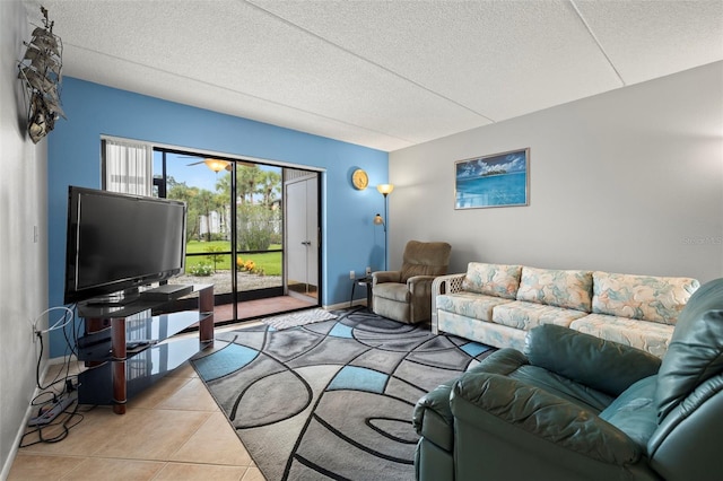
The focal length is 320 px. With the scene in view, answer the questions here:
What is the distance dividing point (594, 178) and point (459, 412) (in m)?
3.16

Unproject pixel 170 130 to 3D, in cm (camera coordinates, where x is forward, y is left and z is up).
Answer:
(336, 198, 114)

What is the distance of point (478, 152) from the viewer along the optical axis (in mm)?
4191

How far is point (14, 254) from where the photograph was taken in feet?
5.57

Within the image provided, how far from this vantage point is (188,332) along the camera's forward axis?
3.60m

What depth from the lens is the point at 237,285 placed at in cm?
413

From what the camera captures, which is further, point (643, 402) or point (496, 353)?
point (496, 353)

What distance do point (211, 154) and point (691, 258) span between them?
4720 millimetres

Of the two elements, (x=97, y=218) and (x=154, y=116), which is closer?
(x=97, y=218)

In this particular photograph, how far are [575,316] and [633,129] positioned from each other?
6.01 ft

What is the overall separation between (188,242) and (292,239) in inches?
62.0

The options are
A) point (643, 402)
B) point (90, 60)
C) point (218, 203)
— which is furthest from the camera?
point (218, 203)

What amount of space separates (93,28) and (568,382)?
3571 mm

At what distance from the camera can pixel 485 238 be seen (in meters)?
4.16

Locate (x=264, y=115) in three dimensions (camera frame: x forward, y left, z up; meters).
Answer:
(3.78, 1.12, 1.45)

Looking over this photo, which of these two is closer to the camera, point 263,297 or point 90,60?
point 90,60

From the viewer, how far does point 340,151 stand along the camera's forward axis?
4820mm

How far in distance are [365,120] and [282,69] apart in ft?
4.55

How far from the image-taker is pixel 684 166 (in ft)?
9.04

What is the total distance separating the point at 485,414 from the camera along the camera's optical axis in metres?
1.07

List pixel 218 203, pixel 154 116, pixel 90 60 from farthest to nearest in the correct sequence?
pixel 218 203 → pixel 154 116 → pixel 90 60

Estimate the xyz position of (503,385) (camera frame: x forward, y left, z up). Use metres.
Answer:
(1.10, -0.48, -0.49)

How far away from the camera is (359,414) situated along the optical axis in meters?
2.01
